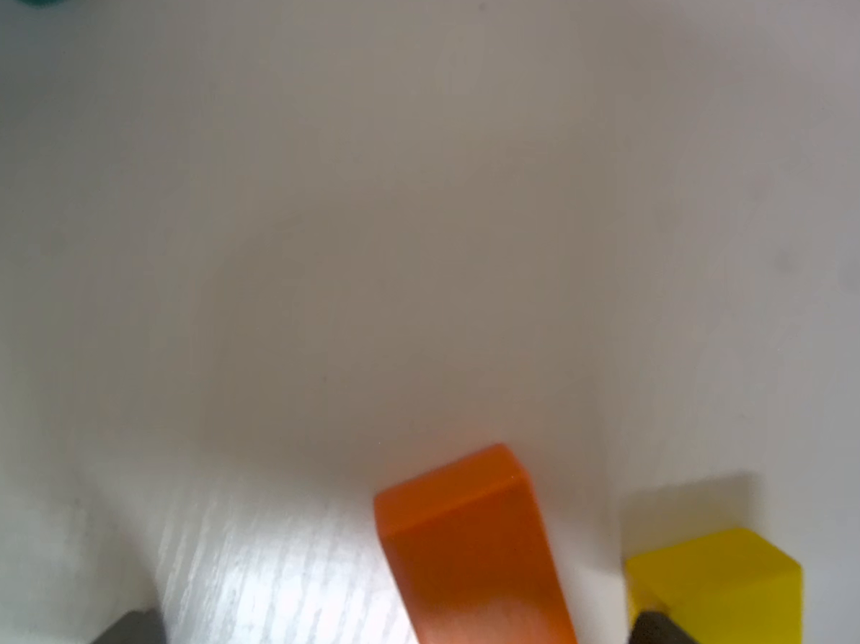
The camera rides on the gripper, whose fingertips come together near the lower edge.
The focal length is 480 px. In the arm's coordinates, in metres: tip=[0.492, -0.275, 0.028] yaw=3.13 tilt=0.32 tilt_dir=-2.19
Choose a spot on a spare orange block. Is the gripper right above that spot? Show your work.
Spare orange block: at (484, 606)
Spot straight below the gripper: (390, 610)
Offset right in the image ≈ 0.015 m
Offset up in the image ≈ 0.010 m
Image right, in the arm's axes = (cos(yaw), sin(yaw)) = (cos(3.13), sin(3.13)) = (-1.000, 0.012)
Image up, in the arm's axes = (-sin(yaw), cos(yaw)) = (-0.012, -1.000)
Move = offset right × image right + offset up × image up = 0.015 × (-1.000, 0.012) + 0.010 × (-0.012, -1.000) = (-0.015, -0.010) m
Target = tip + move = (0.492, -0.275) + (-0.015, -0.010) = (0.477, -0.285) m
Distance to move = √((-0.015)² + (-0.010)²) = 0.018 m
Lined up (within 0.02 m)? 0.018 < 0.02, so yes
